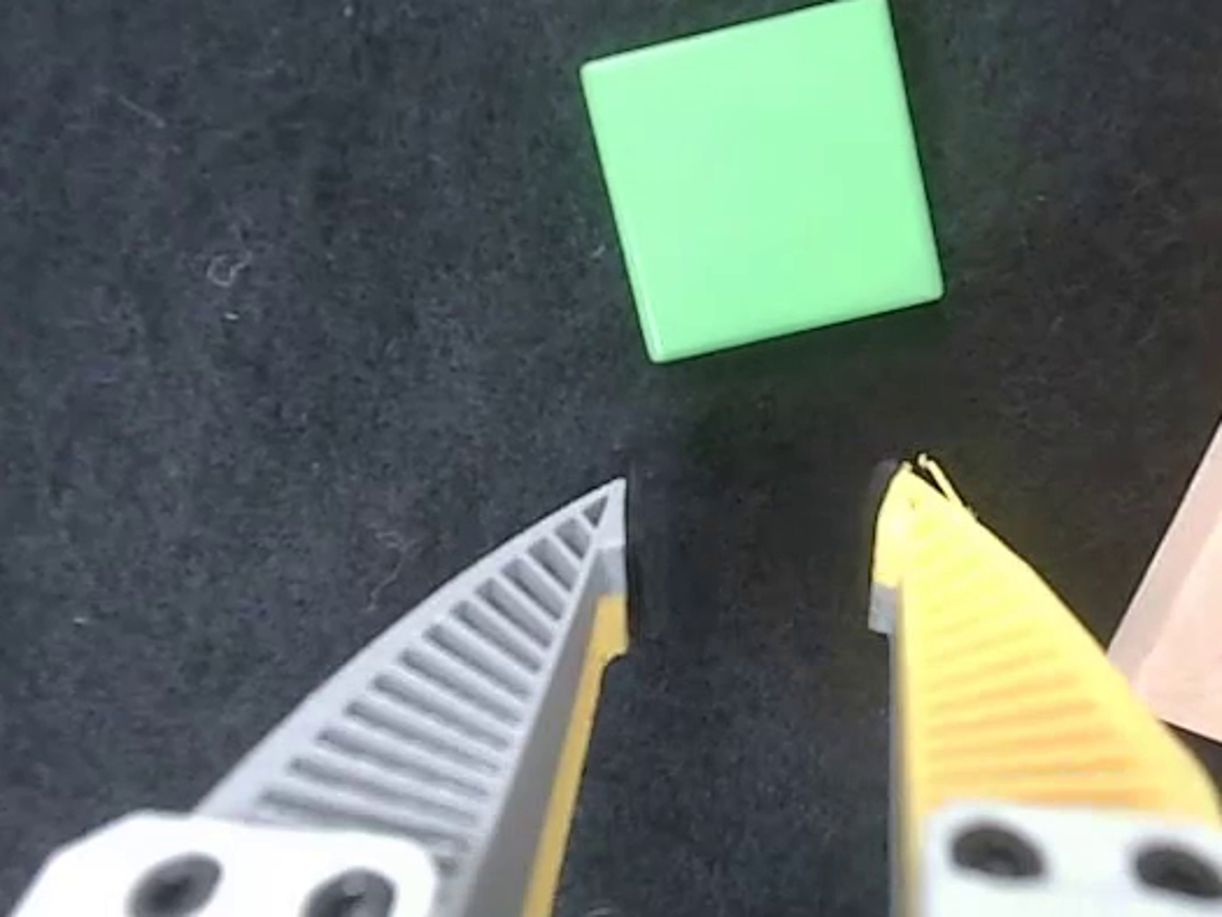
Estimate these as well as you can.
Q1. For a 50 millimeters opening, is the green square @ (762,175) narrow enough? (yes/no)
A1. yes

